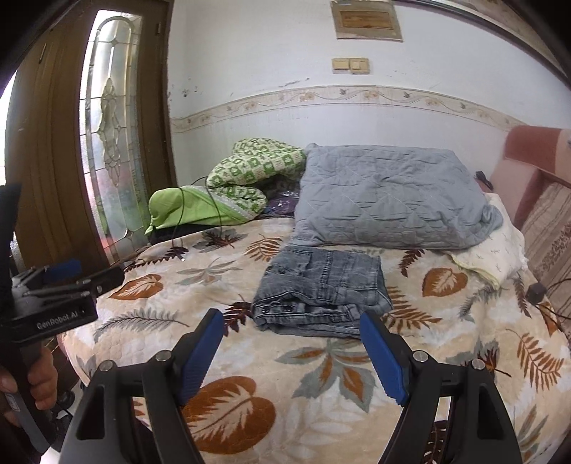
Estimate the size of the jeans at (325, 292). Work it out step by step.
True span ≈ 21.1 cm
Edges: (259, 286), (390, 299)
Apparent span = √((390 - 259)² + (299 - 286)²) = 132 px
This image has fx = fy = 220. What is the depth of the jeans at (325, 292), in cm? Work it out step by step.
Distance = focal length · true span / apparent span = 220 · 21.1 / 132 = 35.2 cm
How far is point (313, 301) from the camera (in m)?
0.335
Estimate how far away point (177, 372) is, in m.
0.067
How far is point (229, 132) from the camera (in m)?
1.030
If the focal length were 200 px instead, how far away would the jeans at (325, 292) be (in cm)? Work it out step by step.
Distance = focal length · true span / apparent span = 200 · 21.1 / 132 = 32.0 cm
